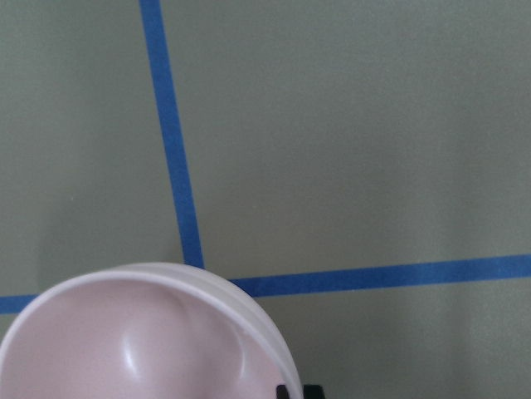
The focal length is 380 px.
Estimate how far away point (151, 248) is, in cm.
19.6
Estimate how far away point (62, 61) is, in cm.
19.1
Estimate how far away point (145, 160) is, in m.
0.190
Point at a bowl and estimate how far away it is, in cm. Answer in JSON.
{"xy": [124, 341], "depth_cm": 18.8}
